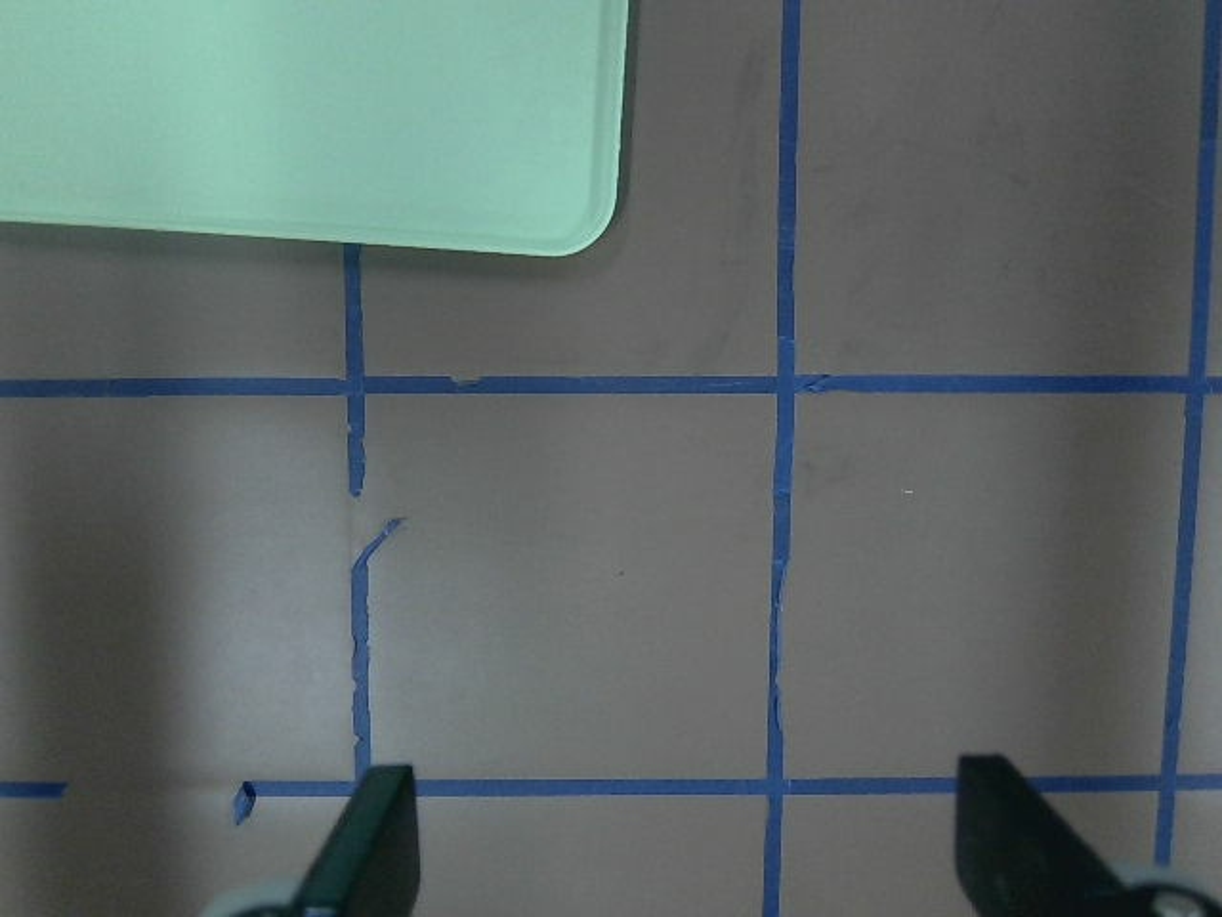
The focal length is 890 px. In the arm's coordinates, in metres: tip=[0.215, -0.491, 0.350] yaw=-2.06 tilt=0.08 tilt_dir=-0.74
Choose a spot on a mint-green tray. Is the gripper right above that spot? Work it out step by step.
Mint-green tray: at (392, 123)
Where the gripper would land: (631, 545)
Offset right in the picture: about -0.122 m
Offset up in the picture: about 0.232 m
Picture right, in the arm's axes = (cos(yaw), sin(yaw)) = (cos(-2.06), sin(-2.06)) = (-0.470, -0.883)
Picture up, in the arm's axes = (-sin(yaw), cos(yaw)) = (0.883, -0.470)
Move = offset right * picture right + offset up * picture up = -0.122 * (-0.470, -0.883) + 0.232 * (0.883, -0.470) = (0.262, -0.001) m
Goal = tip + move = (0.215, -0.491) + (0.262, -0.001) = (0.477, -0.492) m
Distance to move = sqrt(0.262^2 + (-0.001)^2) = 0.262 m
Lined up (within 0.02 m)? 0.262 >= 0.02, so no
